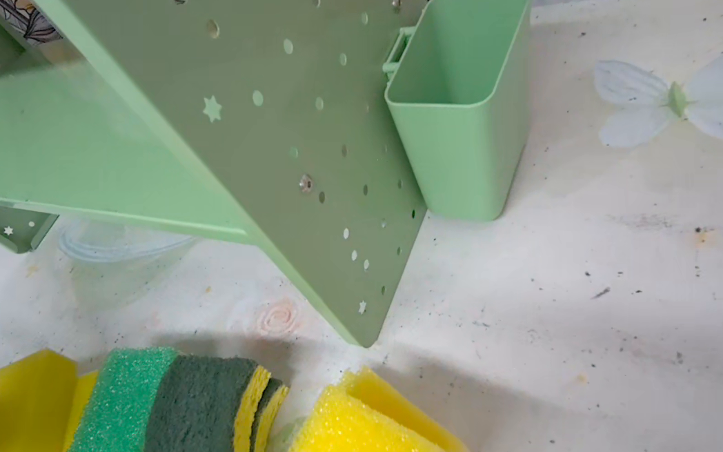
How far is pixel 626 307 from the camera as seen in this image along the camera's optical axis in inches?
10.36

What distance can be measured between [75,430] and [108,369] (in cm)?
5.8

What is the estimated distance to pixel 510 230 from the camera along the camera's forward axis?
32.2 centimetres

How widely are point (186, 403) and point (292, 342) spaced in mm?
86

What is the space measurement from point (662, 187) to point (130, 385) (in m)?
0.376

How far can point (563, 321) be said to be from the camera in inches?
10.67

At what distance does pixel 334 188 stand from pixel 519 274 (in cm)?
13.4

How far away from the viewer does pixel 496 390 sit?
262 mm

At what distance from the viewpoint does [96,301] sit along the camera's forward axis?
18.15 inches

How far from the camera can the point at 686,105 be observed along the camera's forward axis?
1.075ft

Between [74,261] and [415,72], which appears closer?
[415,72]

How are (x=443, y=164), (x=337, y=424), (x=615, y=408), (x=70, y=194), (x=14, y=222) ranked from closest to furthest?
1. (x=337, y=424)
2. (x=615, y=408)
3. (x=443, y=164)
4. (x=70, y=194)
5. (x=14, y=222)

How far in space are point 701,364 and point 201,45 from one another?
0.271 m

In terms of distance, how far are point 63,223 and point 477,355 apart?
1.788 feet

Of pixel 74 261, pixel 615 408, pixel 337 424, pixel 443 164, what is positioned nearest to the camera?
pixel 337 424

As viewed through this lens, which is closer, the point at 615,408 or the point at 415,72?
the point at 615,408

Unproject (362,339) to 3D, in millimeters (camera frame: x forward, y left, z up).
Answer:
(294, 0, -71)

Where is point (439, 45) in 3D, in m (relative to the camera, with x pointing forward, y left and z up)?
(0.321, -0.050, 0.106)

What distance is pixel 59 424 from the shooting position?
0.342m

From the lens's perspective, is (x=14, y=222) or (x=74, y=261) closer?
(x=74, y=261)

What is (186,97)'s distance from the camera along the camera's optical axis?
0.176 m

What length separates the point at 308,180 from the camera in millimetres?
236

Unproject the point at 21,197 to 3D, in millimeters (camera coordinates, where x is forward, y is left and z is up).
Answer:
(353, 259, 18)
